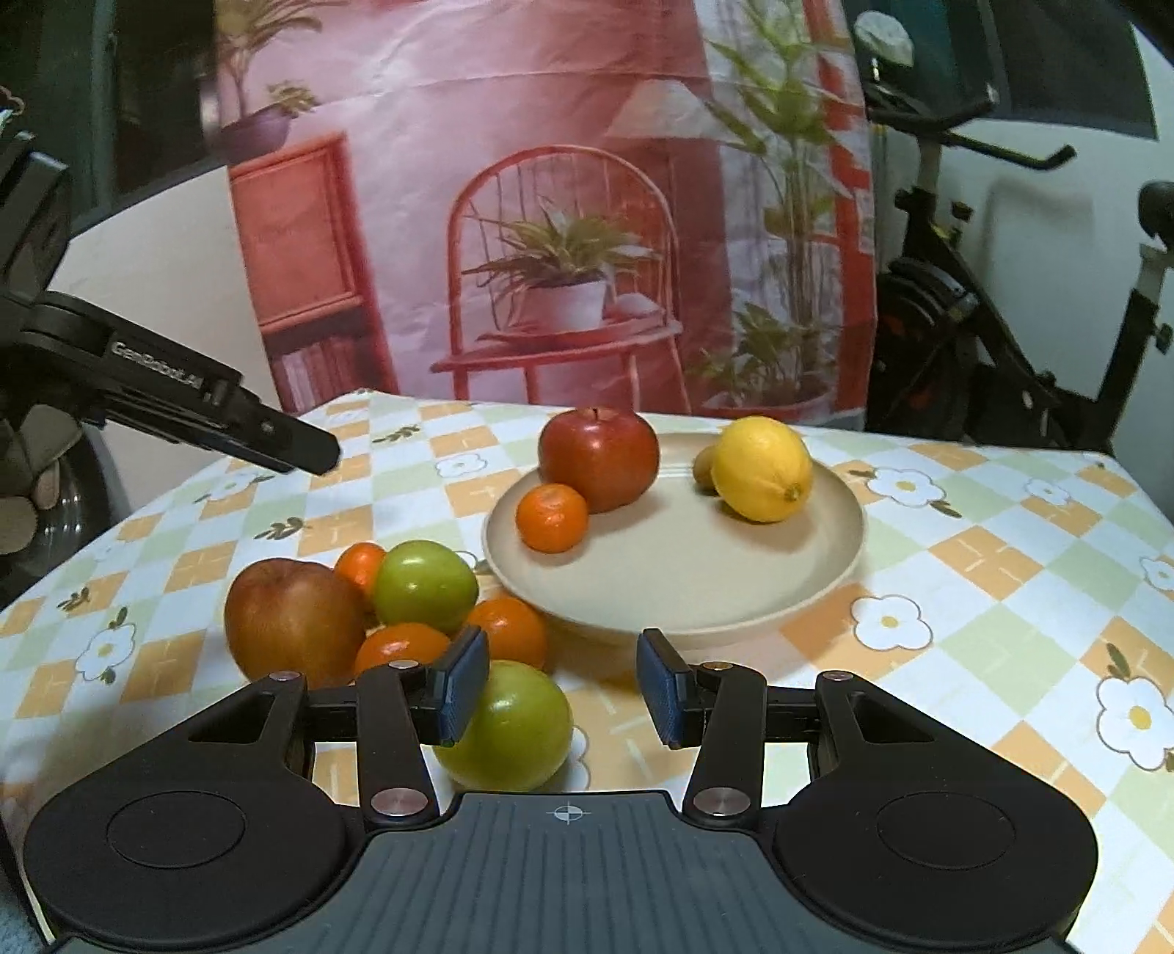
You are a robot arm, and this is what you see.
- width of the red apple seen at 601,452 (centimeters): 6.9
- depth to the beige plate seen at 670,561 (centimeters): 27.6
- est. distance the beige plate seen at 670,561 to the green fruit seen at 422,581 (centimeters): 12.4
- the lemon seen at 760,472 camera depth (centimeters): 26.4
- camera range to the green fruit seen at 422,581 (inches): 9.1
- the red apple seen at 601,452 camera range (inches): 11.5
